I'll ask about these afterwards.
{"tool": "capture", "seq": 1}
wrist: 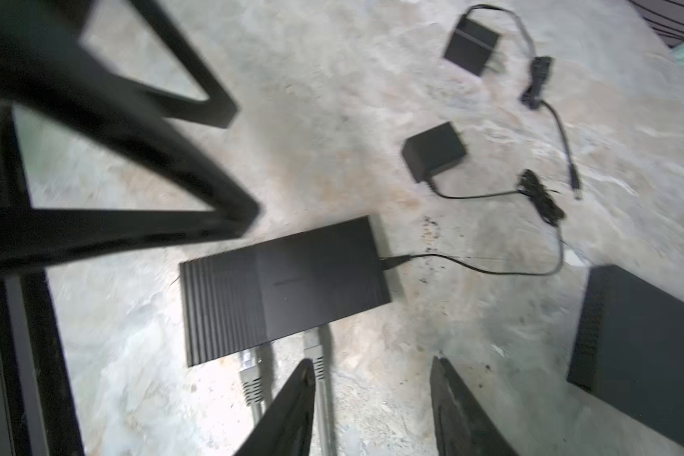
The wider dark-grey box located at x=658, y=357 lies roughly 26 centimetres from the fingertips.
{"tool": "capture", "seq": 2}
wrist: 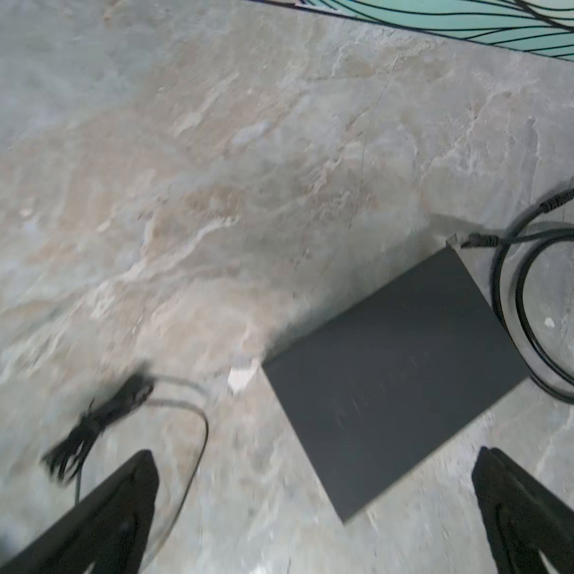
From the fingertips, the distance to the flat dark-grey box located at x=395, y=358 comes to 14 centimetres.
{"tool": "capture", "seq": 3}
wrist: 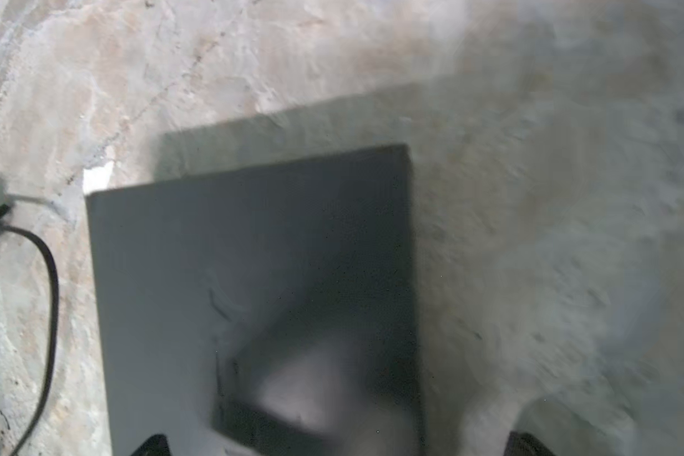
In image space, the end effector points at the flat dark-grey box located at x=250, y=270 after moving up.
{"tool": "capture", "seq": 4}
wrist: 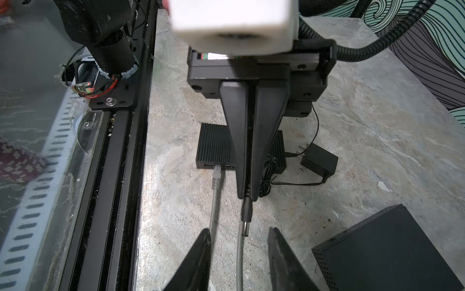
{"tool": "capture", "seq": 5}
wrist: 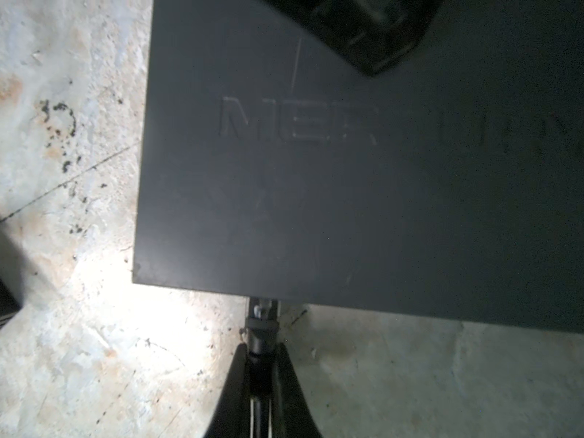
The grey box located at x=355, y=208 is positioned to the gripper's right.
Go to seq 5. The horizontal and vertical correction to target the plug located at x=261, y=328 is 0 centimetres to the right and 2 centimetres up.
